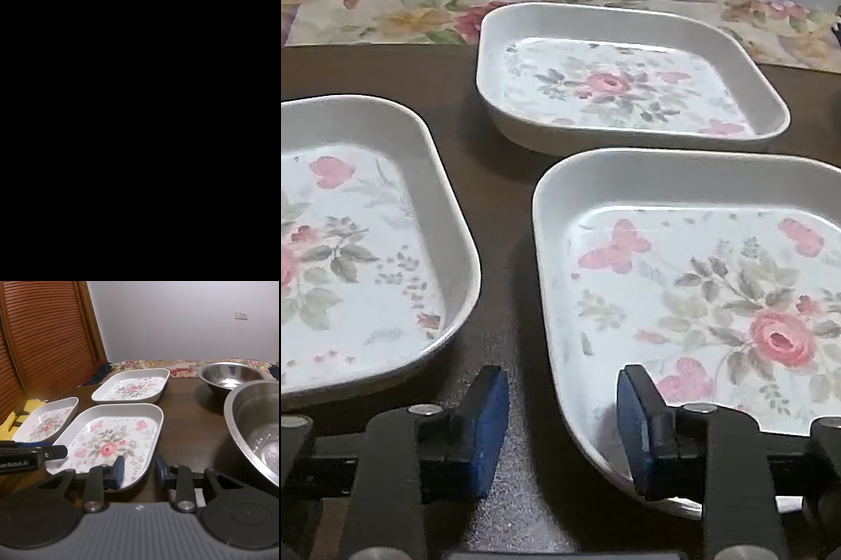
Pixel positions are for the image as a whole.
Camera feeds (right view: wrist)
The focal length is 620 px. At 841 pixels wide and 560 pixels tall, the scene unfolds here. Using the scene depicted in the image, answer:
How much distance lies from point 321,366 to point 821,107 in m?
0.297

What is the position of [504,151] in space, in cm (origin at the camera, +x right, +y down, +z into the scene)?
(-2.3, -5.3, 25.2)

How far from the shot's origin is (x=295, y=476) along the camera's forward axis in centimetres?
7.9

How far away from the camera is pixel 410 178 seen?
0.220 meters

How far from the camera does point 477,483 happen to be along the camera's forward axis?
10.2cm

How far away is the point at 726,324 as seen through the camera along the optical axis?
0.189 m

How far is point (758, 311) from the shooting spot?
19.3cm

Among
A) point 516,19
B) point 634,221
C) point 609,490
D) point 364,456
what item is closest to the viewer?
point 364,456

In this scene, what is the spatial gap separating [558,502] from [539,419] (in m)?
0.025

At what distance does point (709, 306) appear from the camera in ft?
0.635

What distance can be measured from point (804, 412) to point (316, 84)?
263mm

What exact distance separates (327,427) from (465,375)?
41 mm

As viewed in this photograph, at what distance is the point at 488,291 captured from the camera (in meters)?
0.194

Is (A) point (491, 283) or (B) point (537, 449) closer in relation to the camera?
(B) point (537, 449)

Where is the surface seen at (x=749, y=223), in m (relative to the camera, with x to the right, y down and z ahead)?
(0.071, -0.021, 0.225)

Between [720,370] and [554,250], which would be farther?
[554,250]

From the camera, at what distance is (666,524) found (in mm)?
143
